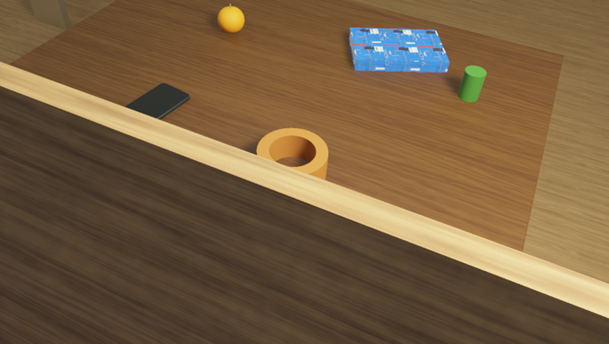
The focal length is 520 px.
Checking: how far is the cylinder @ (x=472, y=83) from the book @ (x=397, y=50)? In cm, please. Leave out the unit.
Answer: 18.8
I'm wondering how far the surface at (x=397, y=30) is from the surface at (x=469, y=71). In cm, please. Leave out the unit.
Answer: 23.7
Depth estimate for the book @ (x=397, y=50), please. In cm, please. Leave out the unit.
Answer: 112.3
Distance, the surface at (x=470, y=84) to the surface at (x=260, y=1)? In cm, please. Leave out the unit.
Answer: 58.1
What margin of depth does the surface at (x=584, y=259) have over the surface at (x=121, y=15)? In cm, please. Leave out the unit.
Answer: 32.9
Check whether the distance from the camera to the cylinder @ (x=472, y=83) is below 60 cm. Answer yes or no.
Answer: no
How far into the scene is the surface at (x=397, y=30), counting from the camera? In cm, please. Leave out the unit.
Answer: 118.6
